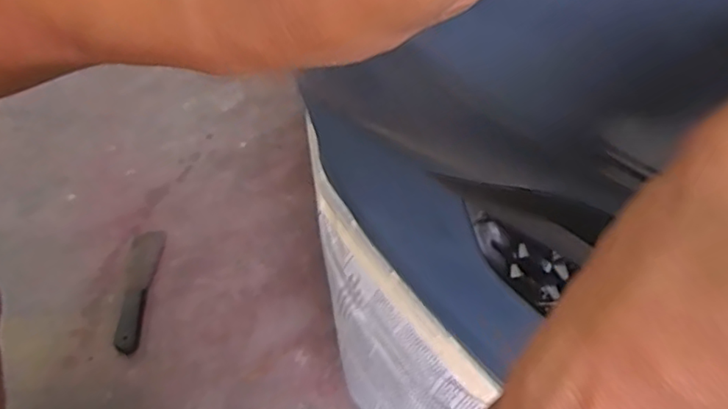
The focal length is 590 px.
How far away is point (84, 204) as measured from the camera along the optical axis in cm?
101.4

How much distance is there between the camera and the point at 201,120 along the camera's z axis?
112.4 centimetres

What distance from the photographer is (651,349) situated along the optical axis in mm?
141

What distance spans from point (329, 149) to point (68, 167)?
27.26 inches

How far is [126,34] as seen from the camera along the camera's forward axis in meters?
0.209

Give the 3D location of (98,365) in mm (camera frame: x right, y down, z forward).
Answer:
(-376, 228, 836)

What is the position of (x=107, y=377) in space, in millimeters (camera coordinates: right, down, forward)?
(-357, 241, 821)

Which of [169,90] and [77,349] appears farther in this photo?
[169,90]

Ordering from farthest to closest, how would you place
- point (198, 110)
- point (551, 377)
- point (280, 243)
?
1. point (198, 110)
2. point (280, 243)
3. point (551, 377)

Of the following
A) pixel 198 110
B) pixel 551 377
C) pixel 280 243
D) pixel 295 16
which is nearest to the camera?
pixel 551 377

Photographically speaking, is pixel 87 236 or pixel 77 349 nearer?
pixel 77 349

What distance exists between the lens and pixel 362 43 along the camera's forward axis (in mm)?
197

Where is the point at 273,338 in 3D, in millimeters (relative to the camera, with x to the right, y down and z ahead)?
(-124, 182, 803)

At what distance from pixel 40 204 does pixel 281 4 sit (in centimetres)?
101.9

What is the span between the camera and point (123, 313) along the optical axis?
86.5 cm

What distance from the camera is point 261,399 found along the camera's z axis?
0.756m

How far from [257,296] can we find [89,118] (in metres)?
0.600

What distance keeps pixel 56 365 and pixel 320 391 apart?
40.2 cm

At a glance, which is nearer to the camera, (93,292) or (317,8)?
(317,8)

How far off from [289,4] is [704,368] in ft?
0.494

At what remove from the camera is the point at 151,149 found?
1064mm

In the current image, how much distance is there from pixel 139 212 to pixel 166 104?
0.931 feet

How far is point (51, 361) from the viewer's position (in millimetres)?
847
